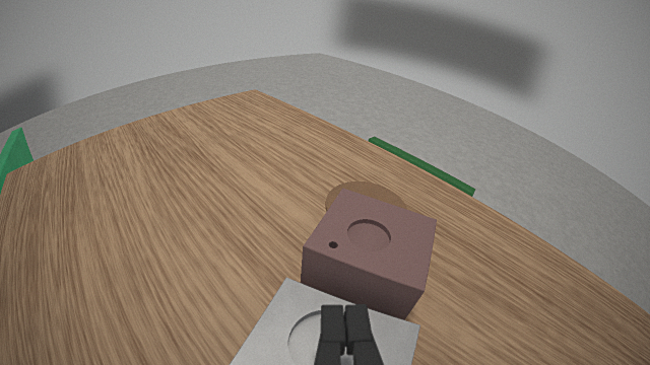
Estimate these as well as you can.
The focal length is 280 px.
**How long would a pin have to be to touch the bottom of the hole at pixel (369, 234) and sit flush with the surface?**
About 0.4 cm

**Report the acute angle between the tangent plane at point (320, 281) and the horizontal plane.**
About 90 deg

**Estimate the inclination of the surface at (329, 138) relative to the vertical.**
About 90 deg

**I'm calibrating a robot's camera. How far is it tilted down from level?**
About 35 deg

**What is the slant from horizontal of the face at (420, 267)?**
About 0 deg

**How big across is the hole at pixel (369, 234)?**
About 2.9 cm

